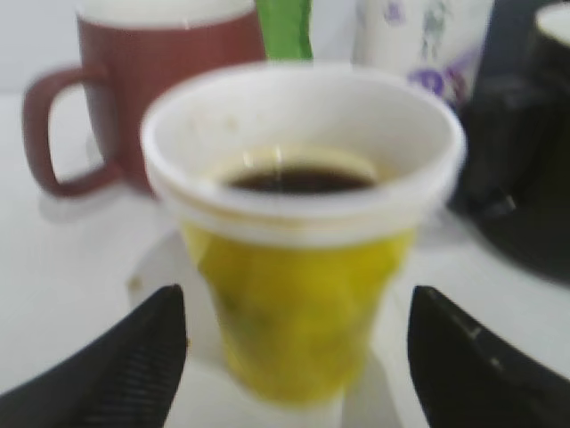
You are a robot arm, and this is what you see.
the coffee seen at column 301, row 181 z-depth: 12.9 cm
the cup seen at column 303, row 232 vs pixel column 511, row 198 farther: pixel column 511, row 198
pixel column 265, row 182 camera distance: 12.8 cm
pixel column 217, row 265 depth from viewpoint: 8.6 cm
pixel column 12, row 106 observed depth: 30.8 cm
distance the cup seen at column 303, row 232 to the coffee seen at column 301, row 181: 5.6 cm
